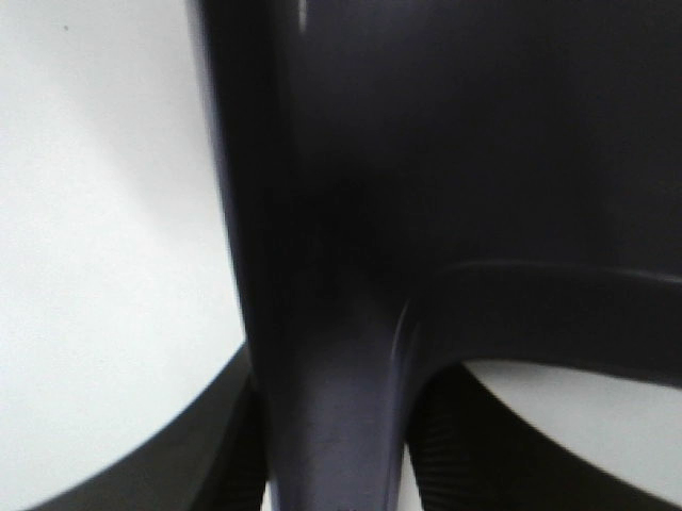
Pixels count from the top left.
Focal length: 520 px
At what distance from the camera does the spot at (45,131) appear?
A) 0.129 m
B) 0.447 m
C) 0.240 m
A
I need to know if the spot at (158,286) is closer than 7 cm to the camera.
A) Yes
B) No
B
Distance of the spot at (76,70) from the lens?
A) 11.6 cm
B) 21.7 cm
A
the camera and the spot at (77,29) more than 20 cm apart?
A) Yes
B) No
B
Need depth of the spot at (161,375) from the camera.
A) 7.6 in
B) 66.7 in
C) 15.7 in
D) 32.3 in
A
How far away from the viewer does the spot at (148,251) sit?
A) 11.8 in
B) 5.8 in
B
